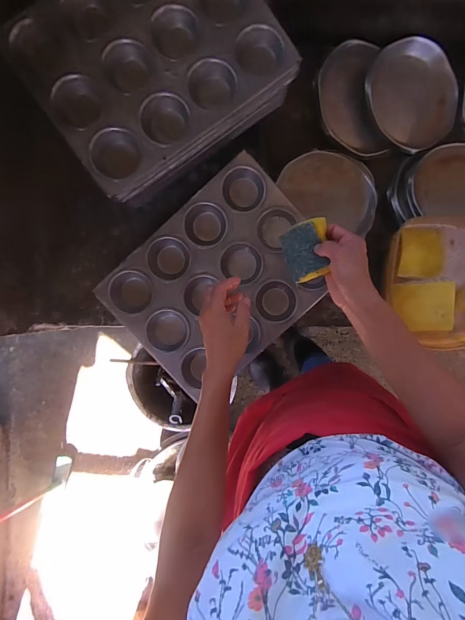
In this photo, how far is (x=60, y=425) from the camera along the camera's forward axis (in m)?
1.46

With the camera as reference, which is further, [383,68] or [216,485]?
[383,68]

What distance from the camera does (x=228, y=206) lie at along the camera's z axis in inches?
20.66

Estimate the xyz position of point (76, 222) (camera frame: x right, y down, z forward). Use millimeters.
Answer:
(-251, -144, 577)

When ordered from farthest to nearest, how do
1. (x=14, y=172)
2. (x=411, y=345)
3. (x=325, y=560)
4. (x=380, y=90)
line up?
(x=380, y=90)
(x=14, y=172)
(x=411, y=345)
(x=325, y=560)

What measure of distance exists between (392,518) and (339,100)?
27.28 inches

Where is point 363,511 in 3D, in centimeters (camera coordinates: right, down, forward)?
(9.2, 13.8, 20.4)

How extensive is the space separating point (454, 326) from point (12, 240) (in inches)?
27.99

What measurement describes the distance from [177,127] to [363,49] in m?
0.41

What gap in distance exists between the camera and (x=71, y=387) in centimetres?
145.1

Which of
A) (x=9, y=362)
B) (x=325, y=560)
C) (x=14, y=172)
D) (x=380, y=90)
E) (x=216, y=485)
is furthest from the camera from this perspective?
(x=9, y=362)

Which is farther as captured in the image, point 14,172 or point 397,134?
point 397,134

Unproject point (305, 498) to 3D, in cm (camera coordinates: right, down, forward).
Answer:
(5.7, 14.1, 22.8)

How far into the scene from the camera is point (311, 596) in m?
0.19

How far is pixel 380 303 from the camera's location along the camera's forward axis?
13.98 inches

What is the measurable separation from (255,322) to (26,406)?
1.38 meters

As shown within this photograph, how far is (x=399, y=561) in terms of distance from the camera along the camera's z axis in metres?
0.17

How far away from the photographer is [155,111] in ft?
1.55

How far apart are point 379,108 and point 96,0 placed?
1.608 feet

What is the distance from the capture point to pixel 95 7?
0.48 m

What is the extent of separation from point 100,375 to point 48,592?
104.2cm

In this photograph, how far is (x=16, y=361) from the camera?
1.49 meters
